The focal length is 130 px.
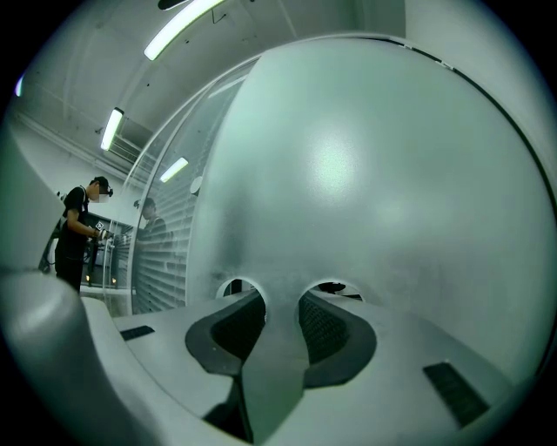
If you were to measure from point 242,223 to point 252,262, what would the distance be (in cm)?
3.9

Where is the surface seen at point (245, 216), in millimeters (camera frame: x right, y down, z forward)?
(-33, -6, 127)

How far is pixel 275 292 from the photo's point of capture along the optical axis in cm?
10.7

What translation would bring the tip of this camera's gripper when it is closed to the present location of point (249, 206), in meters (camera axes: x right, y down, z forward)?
(-0.023, -0.070, 0.022)

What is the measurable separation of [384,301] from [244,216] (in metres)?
0.148

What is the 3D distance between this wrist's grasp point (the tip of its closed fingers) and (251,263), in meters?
0.026

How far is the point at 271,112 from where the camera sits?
0.494ft

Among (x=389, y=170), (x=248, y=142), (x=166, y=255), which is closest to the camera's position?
(x=389, y=170)

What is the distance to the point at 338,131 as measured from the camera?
0.400 feet

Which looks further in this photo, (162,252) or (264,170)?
(162,252)

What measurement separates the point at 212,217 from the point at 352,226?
140 millimetres

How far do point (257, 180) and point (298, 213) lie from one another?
56 mm

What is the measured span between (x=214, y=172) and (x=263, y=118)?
3.92 inches

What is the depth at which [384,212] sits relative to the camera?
0.098m

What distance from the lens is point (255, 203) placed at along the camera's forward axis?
0.127 meters

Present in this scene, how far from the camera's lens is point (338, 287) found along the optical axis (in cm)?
9.8

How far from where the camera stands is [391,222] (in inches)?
3.75

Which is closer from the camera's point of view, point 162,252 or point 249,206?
point 249,206

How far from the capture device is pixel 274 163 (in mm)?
131

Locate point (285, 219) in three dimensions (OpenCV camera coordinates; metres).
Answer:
(0.005, -0.003, 0.117)

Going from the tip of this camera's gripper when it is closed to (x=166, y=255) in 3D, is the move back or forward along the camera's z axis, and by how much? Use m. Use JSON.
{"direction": "forward", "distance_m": 0.103}

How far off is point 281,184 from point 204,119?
46.0 centimetres

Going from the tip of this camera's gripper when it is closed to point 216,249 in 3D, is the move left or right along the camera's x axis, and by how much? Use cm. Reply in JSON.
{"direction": "left", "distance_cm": 5.9}

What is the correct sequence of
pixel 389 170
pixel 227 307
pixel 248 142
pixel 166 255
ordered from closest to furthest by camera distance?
pixel 227 307 < pixel 389 170 < pixel 248 142 < pixel 166 255

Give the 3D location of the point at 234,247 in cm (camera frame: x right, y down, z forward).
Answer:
(-4.4, 2.4, 12.4)

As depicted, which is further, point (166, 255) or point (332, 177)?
point (166, 255)

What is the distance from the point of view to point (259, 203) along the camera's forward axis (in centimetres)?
12.6
